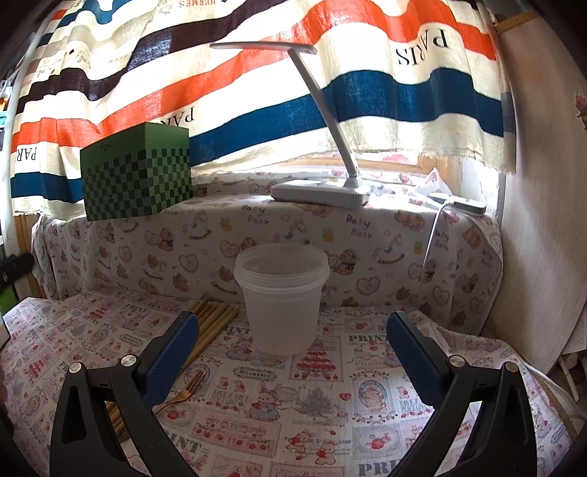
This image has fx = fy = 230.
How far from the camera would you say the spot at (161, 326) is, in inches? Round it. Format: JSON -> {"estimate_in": 10}
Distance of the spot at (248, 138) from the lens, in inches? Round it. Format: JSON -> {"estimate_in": 14}
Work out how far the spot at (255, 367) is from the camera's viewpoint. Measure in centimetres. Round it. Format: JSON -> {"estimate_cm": 21}
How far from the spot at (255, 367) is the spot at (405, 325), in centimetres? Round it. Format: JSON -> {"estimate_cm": 18}
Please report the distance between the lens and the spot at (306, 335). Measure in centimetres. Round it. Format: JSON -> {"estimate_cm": 23}
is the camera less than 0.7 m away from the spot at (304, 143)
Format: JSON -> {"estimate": true}
